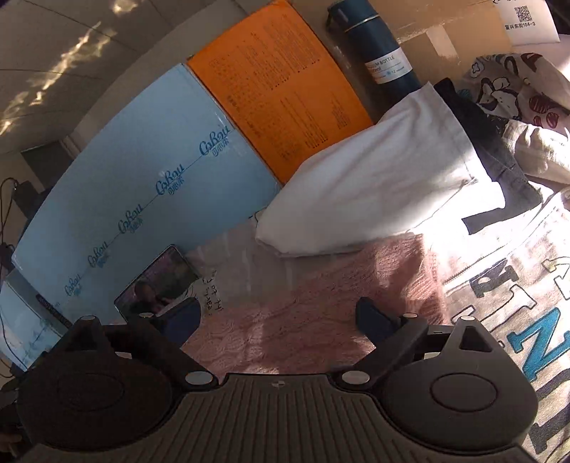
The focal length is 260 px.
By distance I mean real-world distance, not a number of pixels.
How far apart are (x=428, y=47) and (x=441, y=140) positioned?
28.9 cm

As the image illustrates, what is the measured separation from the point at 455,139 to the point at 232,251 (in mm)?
311

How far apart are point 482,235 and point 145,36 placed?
13.475 ft

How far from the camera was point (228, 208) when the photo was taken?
1.348ft

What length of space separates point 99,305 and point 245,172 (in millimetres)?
354

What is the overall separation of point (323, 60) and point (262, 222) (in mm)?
305

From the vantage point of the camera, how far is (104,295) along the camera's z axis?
1.292 ft

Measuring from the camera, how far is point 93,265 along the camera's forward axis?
373mm

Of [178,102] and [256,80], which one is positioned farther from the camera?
[256,80]

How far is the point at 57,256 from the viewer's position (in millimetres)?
347

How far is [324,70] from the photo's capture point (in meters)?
0.372

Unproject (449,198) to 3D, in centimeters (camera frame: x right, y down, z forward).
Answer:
(12.4, -2.8, 16.1)

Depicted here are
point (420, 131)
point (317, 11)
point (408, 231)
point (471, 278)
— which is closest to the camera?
point (471, 278)

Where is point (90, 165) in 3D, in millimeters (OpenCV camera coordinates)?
(-284, -110, 325)

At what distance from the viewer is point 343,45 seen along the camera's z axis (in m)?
0.352

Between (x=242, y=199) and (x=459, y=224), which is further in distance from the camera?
(x=242, y=199)

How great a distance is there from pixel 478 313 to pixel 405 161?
17.3 cm

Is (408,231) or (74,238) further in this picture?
(74,238)

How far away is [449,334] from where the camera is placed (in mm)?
75

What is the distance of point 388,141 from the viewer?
271 millimetres

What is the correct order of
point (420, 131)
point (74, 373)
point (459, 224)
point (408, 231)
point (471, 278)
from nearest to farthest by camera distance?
point (74, 373) < point (471, 278) < point (459, 224) < point (408, 231) < point (420, 131)

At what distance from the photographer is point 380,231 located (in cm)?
20.1

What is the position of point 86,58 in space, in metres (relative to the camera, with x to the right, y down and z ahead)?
(-2.166, -2.048, 1.920)
